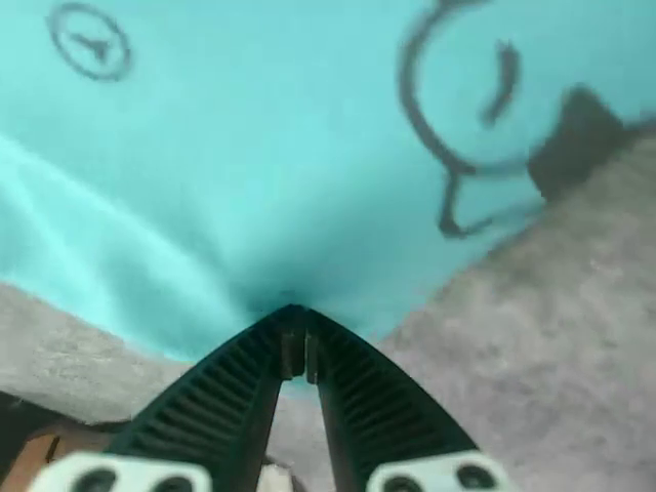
Give the depth of pixel column 500, row 203 relative to the camera. [mm] Reply in plain English.
Answer: The camera sees pixel column 500, row 203 at a depth of 107 mm.
Estimate the camera's range to pixel column 234, row 469. [mm] Reply in plain English.
Answer: The distance from the camera to pixel column 234, row 469 is 79 mm.
I'm wondering how far pixel column 419, row 399 is from pixel column 517, row 95. [mm] Reply in plain English.
Answer: The segment joining pixel column 517, row 95 and pixel column 419, row 399 has a length of 63 mm.
Under 60 mm from the camera, pixel column 372, row 210?
Answer: nope
Work out how far pixel column 372, row 210 is from pixel column 444, row 245. [mm] Reply in plain English.
Answer: The distance separating pixel column 372, row 210 and pixel column 444, row 245 is roughly 22 mm.
Work out how far pixel column 419, row 399 is from the camera's viewpoint. [mm] Reply in plain English.
Answer: Pixel column 419, row 399 sits 95 mm from the camera.
does the camera sit more than 50 mm from pixel column 517, row 95
Answer: yep
